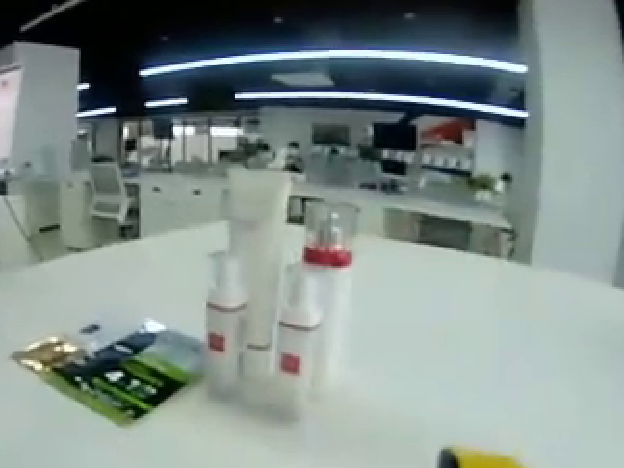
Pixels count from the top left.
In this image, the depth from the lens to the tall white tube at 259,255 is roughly 33.8 centimeters.
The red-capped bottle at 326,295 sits 31.8 centimeters from the camera.
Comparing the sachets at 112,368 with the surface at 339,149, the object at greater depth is the surface at 339,149.
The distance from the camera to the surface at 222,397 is 32.6 centimeters.
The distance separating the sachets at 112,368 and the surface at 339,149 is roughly 550.5 centimeters.
